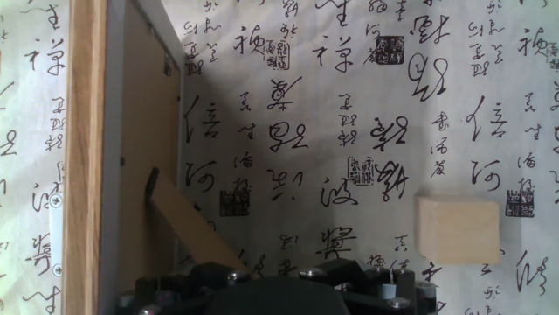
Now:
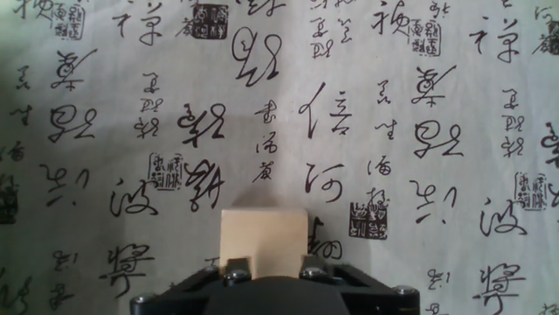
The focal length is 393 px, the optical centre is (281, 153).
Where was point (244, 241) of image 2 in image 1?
[450, 226]
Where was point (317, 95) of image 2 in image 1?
[479, 106]
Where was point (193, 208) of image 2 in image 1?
[385, 199]
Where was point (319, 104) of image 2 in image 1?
[481, 114]
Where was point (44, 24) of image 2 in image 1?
[258, 57]
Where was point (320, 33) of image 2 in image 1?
[478, 56]
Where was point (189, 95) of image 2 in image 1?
[375, 110]
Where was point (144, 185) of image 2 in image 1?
[345, 182]
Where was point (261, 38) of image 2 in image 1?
[431, 61]
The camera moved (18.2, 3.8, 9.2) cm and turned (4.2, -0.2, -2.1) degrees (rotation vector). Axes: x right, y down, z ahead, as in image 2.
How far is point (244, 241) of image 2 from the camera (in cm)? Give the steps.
Same point in image 1: (450, 226)
Lens distortion: small
Corrected for the turn = (450, 226) rotated by (-4.2, 0.2, 2.1) degrees = (451, 263)
Shift in x = 451 - 244 = 207 px
Pixels from centre = 451 - 281 = 170 px
Depth = (focal length * move right - pixels from centre * move ahead) / shift = (393 * 18.2 - 170 * 9.2) / 207 = (7152.6 - 1564) / 207 = 5588.6 / 207 = 27.0 cm
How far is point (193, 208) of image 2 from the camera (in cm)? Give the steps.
Same point in image 1: (385, 199)
Lens distortion: small
Corrected for the turn = (385, 199) rotated by (-4.2, 0.2, 2.1) degrees = (385, 232)
Shift in x = 385 - 193 = 192 px
Pixels from centre = 385 - 281 = 104 px
Depth = (focal length * move right - pixels from centre * move ahead) / shift = (393 * 18.2 - 104 * 9.2) / 192 = (7152.6 - 956.8) / 192 = 6195.8 / 192 = 32.3 cm
